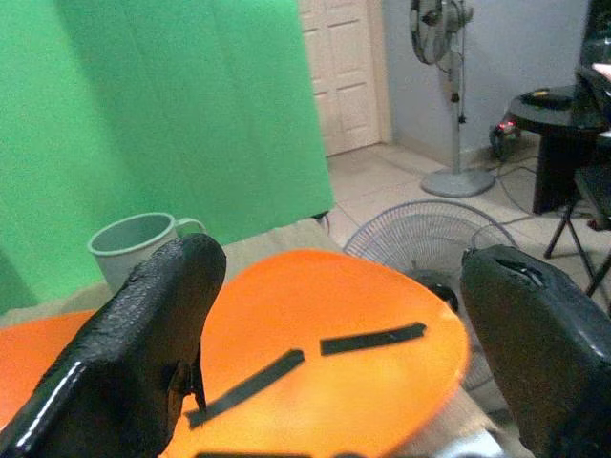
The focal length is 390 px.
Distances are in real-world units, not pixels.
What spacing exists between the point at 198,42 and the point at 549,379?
0.43m

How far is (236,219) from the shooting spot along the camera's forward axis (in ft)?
1.62

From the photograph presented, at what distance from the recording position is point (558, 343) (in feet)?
0.22

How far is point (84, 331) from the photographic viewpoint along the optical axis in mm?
62

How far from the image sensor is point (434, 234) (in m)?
0.90

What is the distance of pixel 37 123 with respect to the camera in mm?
388

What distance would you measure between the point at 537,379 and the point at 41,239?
1.619ft

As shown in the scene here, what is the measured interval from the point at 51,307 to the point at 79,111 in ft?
0.74

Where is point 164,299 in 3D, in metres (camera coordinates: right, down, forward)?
(-0.026, 0.012, 0.069)

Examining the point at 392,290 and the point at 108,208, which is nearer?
the point at 392,290

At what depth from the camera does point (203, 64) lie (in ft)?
1.35

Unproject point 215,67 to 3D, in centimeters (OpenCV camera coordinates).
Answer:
(-10.2, -17.6, 41.6)

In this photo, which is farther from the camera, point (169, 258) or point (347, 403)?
point (347, 403)

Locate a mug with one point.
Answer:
[144, 241]

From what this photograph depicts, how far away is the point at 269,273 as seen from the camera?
1.320 ft

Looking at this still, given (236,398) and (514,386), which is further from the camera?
(236,398)

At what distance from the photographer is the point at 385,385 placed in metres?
0.26

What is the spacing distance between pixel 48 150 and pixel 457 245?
794 mm
